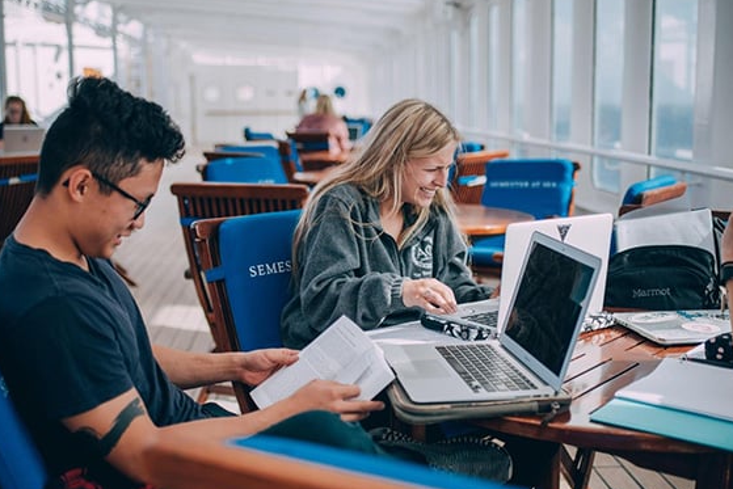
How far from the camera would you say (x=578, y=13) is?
683cm

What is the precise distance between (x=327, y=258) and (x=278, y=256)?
0.22 metres

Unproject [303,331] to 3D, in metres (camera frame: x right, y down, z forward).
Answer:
(-0.17, 0.23, 2.06)

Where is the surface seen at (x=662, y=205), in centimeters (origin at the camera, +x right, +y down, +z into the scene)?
(87, -11, 232)

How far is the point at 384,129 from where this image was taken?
7.54ft

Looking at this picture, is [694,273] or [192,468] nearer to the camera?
[192,468]

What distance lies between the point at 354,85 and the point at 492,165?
1049 inches

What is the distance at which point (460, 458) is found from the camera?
157cm

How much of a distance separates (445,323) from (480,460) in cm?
38

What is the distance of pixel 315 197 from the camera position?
219 centimetres

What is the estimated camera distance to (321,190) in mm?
2199

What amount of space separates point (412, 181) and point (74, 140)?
1157 mm

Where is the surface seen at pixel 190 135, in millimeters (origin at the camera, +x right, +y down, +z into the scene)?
(-6219, -3848, 27539)

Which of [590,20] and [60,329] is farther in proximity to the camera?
[590,20]

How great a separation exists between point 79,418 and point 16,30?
628 inches

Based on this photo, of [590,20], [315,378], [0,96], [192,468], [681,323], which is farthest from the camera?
[0,96]

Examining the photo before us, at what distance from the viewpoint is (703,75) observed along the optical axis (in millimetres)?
4239

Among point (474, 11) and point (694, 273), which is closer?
point (694, 273)

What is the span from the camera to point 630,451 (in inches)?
53.2

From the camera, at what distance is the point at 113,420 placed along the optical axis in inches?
46.2

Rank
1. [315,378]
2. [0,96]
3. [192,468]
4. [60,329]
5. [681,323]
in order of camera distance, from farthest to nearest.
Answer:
1. [0,96]
2. [681,323]
3. [315,378]
4. [60,329]
5. [192,468]

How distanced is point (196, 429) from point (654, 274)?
52.2 inches

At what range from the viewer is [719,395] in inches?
55.8
